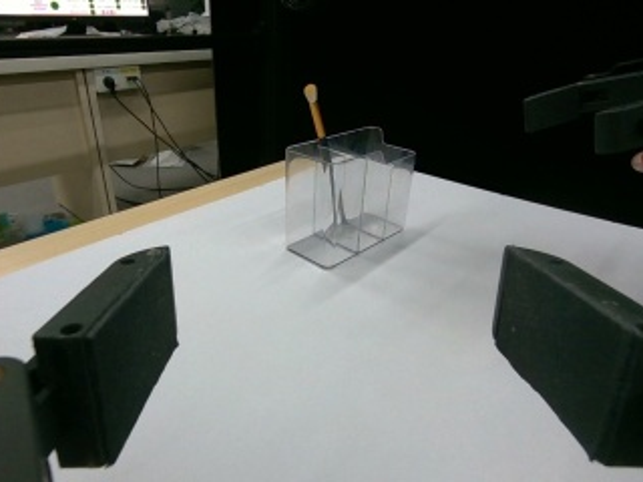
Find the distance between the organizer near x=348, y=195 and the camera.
approx. 37.9 centimetres
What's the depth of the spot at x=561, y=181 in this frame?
approx. 93.9 centimetres
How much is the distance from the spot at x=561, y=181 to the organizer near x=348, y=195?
approx. 74.4 centimetres
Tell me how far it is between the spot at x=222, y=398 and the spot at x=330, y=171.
approx. 19.0 centimetres
